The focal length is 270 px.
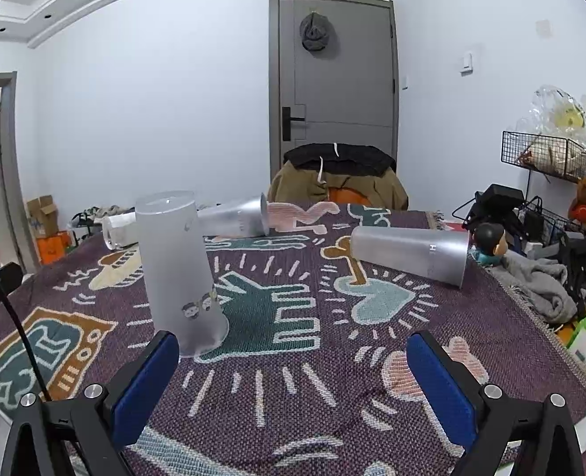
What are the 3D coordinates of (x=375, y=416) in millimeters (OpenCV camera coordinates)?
(67, 142, 178)

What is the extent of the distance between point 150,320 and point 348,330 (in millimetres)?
235

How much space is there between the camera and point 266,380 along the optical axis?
0.219 meters

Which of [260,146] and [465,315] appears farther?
[260,146]

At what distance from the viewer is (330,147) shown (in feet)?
3.932

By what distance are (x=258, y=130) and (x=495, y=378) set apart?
1.814m

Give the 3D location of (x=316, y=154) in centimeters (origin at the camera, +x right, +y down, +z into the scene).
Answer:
(10.5, -37.3, 118.3)

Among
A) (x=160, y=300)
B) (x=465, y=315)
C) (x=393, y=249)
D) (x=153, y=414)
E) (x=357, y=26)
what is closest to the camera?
(x=153, y=414)

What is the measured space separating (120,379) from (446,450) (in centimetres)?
21.6

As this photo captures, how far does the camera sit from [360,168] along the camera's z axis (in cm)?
113.2

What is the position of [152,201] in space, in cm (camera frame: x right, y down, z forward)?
(-12.6, -3.4, 22.2)

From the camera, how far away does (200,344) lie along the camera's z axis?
0.254 meters

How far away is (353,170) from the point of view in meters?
1.149

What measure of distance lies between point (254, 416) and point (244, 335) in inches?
4.04

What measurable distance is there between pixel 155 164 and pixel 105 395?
2.038 metres

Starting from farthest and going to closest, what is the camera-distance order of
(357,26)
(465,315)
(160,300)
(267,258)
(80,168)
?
(80,168) > (357,26) > (267,258) > (465,315) > (160,300)

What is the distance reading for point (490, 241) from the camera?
0.375 metres

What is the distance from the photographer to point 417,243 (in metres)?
0.366

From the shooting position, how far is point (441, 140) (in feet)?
3.874

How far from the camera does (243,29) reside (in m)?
1.447

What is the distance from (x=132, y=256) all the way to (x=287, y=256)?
301 mm

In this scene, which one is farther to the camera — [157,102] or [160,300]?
[157,102]

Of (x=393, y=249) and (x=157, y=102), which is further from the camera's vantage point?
(x=157, y=102)
